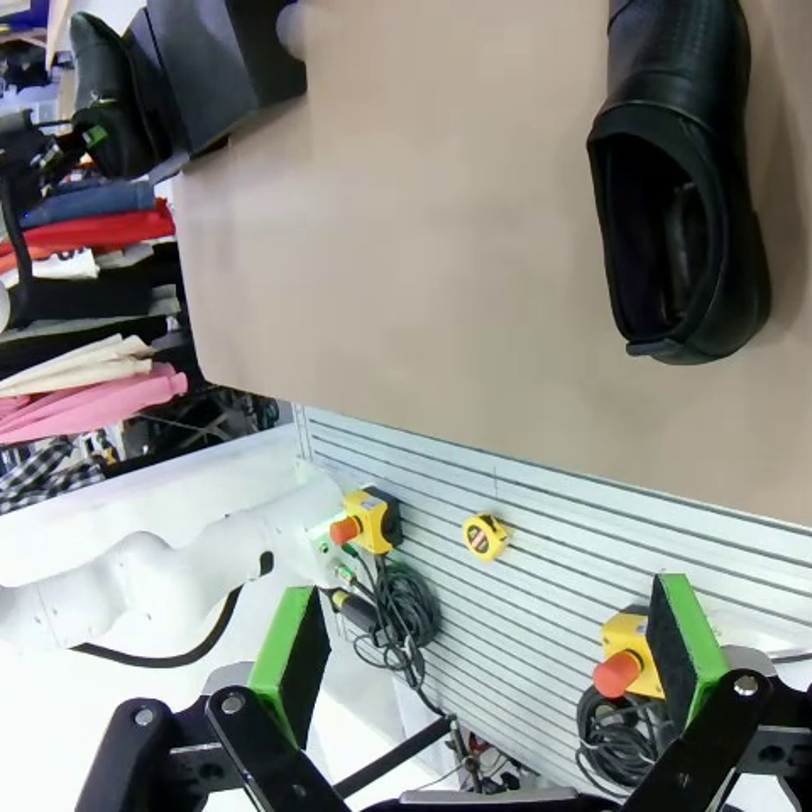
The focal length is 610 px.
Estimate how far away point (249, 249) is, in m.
0.771
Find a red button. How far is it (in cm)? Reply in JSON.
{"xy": [614, 675], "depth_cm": 54.6}
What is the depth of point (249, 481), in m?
2.100
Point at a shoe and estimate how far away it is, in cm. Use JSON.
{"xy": [685, 257], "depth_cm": 31.6}
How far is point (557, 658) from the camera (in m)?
0.757
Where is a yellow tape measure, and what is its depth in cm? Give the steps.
Pixel: (482, 532)
Edges: (468, 519), (502, 552)
Size in the image = √((502 - 468)² + (552 - 519)²) = 47 px
True size ≈ 6.1 cm
Depth = focal length · true size / size in the image = 610 · 6.1 / 47 = 79.2 cm
